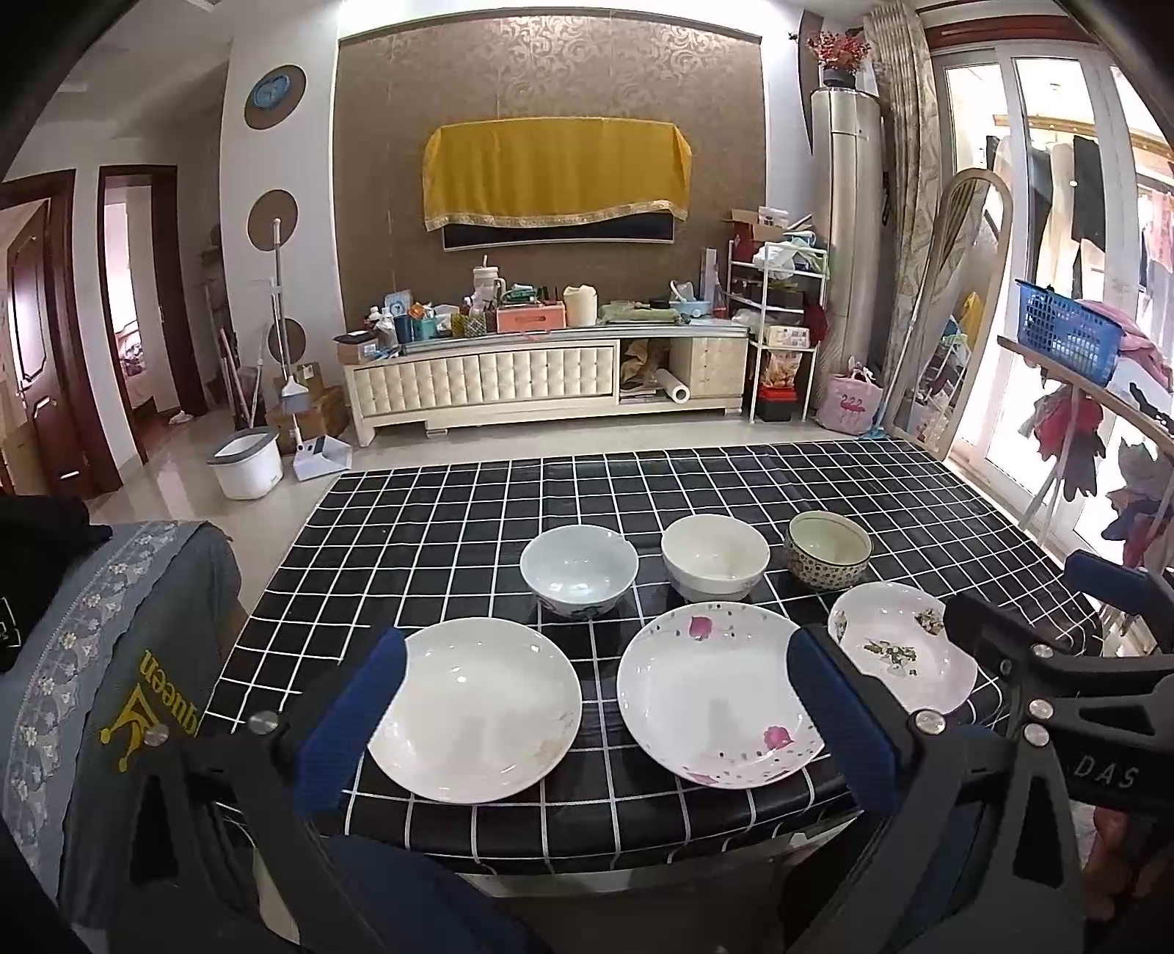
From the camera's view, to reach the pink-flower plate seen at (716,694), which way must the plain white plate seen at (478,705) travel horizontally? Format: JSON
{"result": "right"}

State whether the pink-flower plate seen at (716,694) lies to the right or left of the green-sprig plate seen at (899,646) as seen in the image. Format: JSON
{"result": "left"}

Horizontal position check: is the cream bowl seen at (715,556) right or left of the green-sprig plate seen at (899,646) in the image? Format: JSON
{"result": "left"}

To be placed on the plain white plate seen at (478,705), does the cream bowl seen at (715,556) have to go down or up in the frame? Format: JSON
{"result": "down"}

